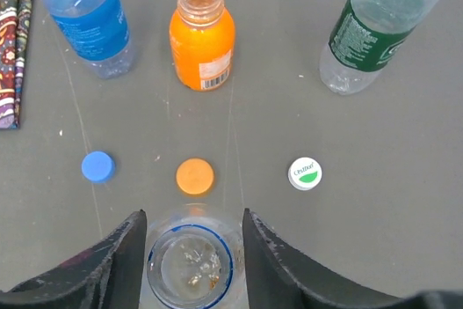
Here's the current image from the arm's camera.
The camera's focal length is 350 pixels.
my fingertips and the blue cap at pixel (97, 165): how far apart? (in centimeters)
roughly 23.7 centimeters
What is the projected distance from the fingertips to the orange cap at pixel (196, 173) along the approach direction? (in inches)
About 5.7 inches along the axis.
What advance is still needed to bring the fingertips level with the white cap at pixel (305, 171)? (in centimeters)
14.5 centimeters along the approach axis.
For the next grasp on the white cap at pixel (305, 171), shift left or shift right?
Right, as far as I can tell.
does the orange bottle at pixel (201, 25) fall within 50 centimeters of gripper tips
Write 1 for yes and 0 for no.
1
